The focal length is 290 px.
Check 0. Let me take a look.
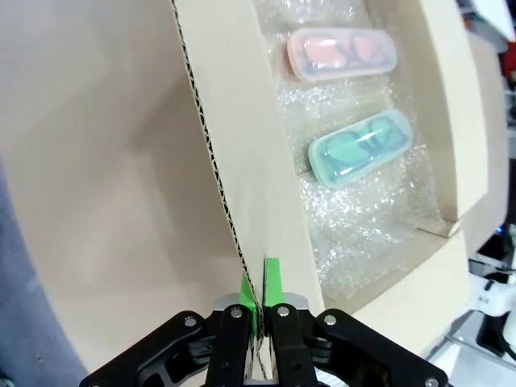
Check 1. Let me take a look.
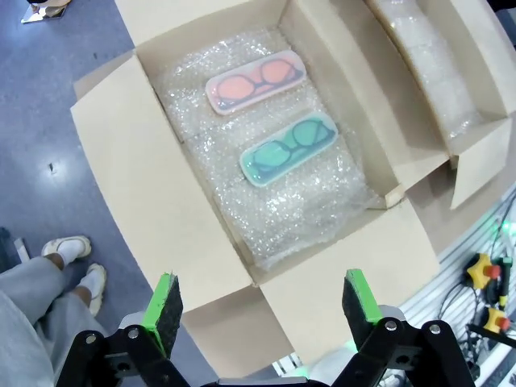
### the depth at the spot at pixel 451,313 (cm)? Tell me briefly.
Estimated at 67.6 cm.

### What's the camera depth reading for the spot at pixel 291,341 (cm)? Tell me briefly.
31.8 cm from the camera.

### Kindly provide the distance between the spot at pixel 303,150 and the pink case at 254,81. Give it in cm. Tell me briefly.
Straight line: 13.4 cm.

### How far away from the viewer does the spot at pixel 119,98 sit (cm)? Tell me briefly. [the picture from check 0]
23.7 cm.

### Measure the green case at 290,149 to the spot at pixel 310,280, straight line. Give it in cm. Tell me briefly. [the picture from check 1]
It comes to 19.4 cm.

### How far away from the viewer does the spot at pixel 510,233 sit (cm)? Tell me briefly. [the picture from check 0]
Roughly 151.2 cm from the viewpoint.

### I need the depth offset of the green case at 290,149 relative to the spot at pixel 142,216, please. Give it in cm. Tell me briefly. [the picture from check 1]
It's 9.3 cm farther away.

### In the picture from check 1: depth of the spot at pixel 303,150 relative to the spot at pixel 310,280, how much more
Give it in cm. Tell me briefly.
Around 8.7 cm deeper.

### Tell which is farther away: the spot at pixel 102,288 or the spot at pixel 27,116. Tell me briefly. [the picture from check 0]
That's the spot at pixel 102,288.

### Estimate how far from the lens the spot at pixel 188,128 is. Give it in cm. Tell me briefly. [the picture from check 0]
The camera is 26.9 cm from the spot at pixel 188,128.

